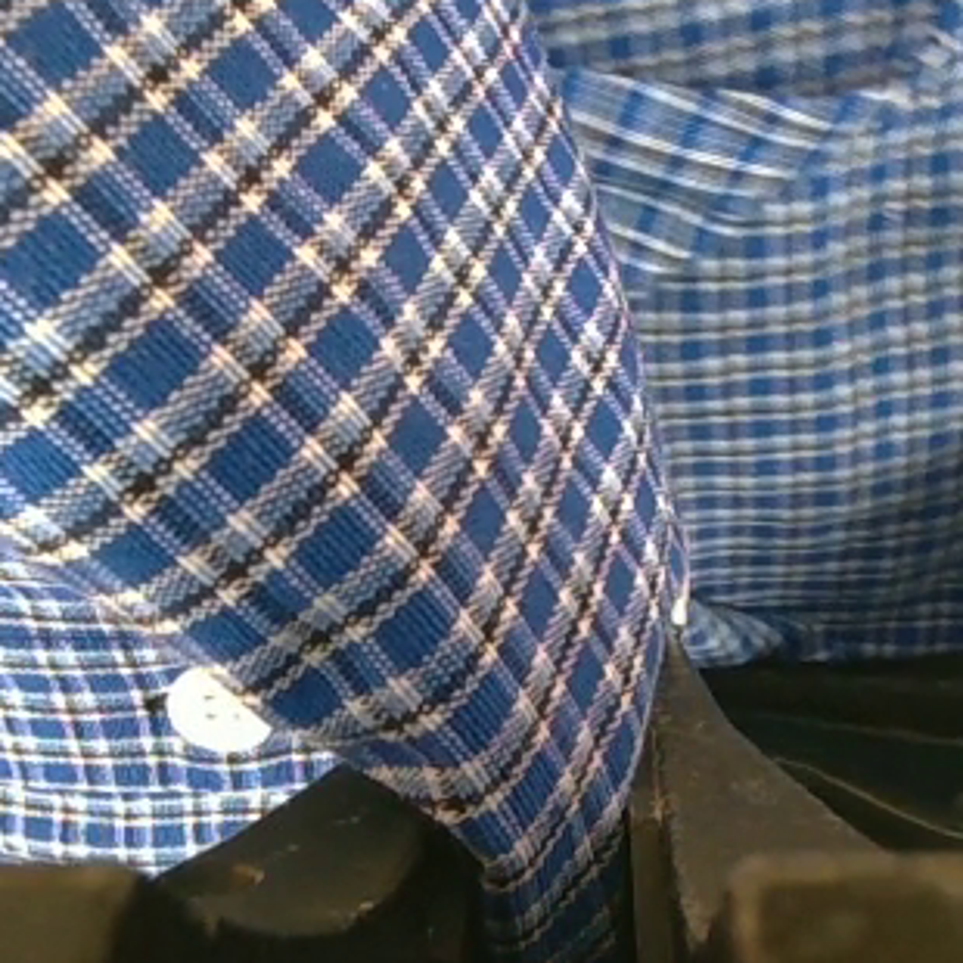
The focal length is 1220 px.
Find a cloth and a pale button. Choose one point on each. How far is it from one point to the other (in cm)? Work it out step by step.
Cloth: at (128, 262), depth ≈ 6.9 cm
Pale button: at (203, 709), depth ≈ 14.8 cm
Difference across the image ≈ 4.5 cm
Depth difference = 14.8 - 6.9 = 7.9 cm
Straight-line distance = √(difference across the image² + depth difference²) = √(4.5² + 7.9²) = 9.1 cm
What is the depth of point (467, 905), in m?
0.085
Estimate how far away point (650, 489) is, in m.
0.118
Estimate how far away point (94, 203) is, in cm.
6.8
